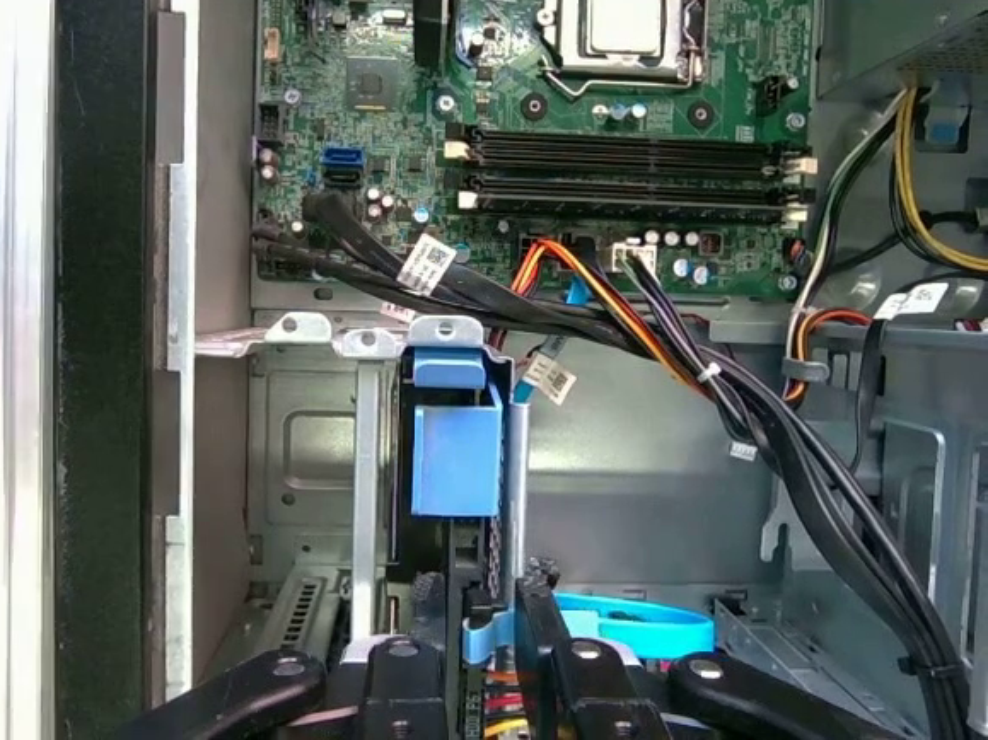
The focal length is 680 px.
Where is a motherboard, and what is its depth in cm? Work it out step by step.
Location: (500, 84)
Edge pixels: (258, 106), (808, 111)
Apparent size = sqrt((808 - 258)^2 + (111 - 106)^2) = 550 px
Actual size ≈ 24.4 cm
Distance from the camera = focal length * actual size / apparent size = 680 * 24.4 / 550 = 30.2 cm
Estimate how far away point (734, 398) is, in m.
0.248
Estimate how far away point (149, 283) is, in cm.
14.0
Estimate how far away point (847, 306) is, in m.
0.313
